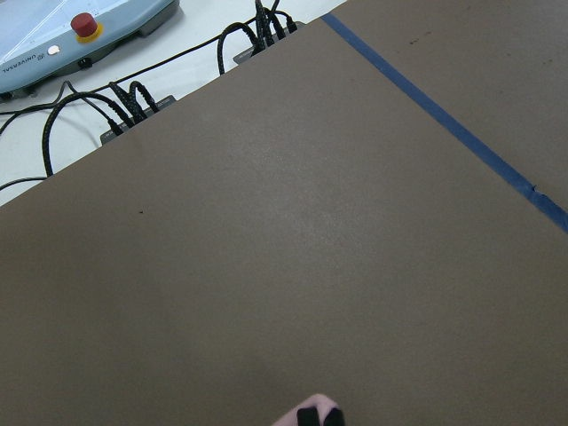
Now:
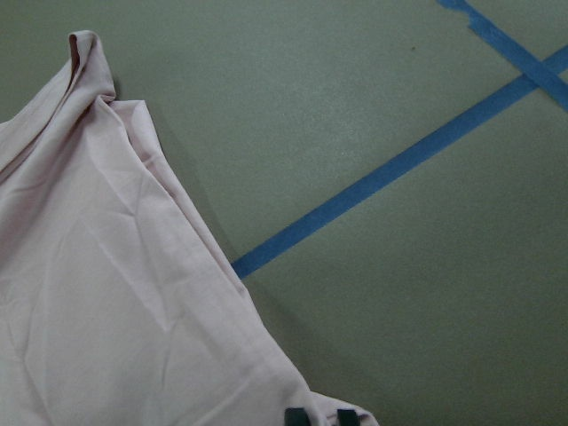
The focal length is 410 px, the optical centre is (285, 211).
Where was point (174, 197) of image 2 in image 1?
out of view
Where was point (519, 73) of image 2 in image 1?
out of view
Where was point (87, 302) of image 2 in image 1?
out of view
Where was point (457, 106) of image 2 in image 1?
out of view
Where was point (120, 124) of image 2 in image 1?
out of view
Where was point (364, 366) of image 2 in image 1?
out of view
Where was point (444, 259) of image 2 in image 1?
out of view
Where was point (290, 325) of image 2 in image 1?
out of view
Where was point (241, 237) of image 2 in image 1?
out of view
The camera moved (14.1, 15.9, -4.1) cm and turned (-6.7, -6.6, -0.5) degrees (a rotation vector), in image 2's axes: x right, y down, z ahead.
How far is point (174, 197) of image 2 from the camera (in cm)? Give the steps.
Same point in image 1: out of view, so can't triangulate
Depth ≈ 21.9 cm
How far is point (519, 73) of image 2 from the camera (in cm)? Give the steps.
Same point in image 1: out of view, so can't triangulate
Depth ≈ 19.9 cm
